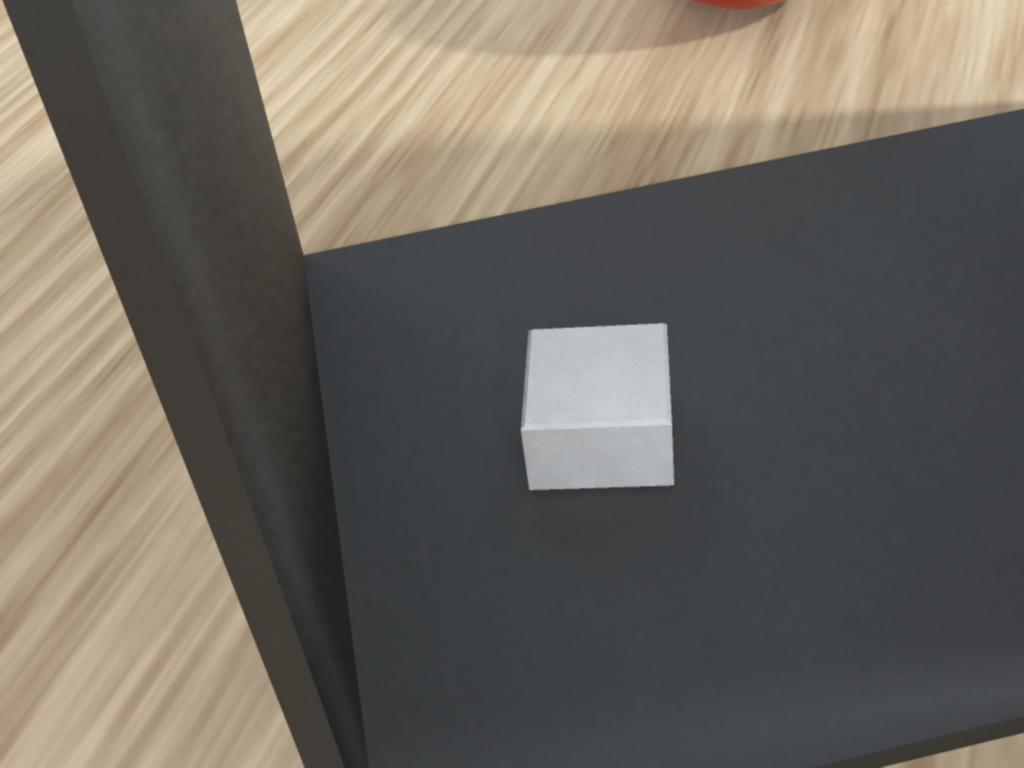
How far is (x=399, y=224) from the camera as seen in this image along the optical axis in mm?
337

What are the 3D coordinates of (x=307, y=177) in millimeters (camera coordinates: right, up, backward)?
(-58, 58, -360)

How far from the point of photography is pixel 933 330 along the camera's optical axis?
27.5 centimetres

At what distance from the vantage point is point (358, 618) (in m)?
0.233

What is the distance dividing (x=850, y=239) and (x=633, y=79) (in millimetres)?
107

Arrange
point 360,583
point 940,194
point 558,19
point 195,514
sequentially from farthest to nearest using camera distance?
point 558,19 → point 940,194 → point 195,514 → point 360,583

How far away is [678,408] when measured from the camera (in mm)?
265

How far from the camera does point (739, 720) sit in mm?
208

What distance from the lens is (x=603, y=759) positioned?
0.205m

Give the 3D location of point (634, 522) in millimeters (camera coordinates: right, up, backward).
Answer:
(23, -26, -243)

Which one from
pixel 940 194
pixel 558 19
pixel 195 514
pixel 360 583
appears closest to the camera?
pixel 360 583

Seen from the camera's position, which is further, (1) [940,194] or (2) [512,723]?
(1) [940,194]

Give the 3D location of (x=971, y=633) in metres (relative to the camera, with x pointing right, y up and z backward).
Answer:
(0.078, -0.042, -0.216)

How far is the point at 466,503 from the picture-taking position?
25.1 centimetres

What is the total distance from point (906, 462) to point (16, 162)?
0.911 ft

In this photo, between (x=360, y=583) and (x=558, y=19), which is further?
(x=558, y=19)

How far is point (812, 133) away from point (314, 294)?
0.472ft

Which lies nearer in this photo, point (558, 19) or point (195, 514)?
point (195, 514)

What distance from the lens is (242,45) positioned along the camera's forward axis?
26.9cm

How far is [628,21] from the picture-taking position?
411mm

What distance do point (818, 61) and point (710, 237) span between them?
0.331ft

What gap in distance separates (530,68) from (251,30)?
107 millimetres

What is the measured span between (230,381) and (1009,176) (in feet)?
0.771
